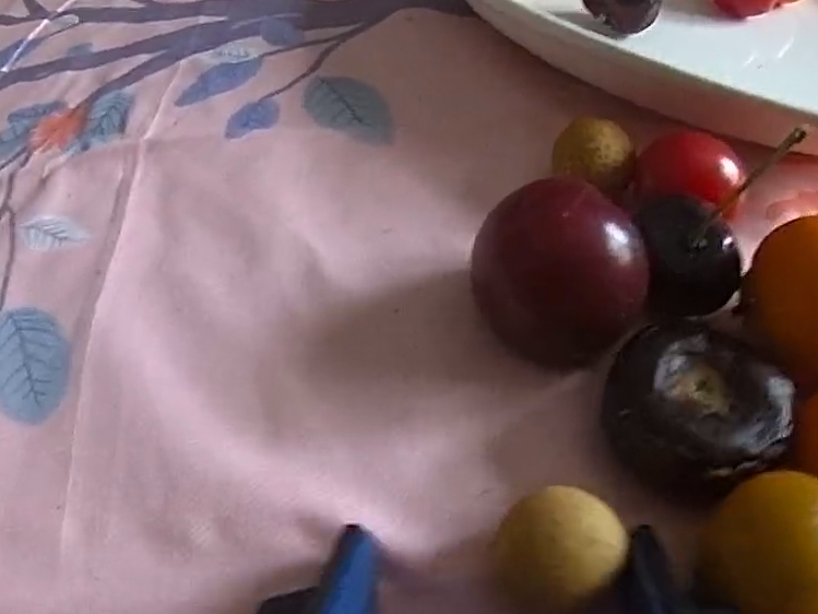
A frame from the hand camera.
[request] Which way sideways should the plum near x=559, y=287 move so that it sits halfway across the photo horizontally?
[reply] left
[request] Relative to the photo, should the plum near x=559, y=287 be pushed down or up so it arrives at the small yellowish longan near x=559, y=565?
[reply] down
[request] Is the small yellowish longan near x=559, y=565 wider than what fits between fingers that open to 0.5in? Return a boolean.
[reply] true
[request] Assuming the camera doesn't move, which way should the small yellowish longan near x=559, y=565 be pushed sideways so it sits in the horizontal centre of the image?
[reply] left
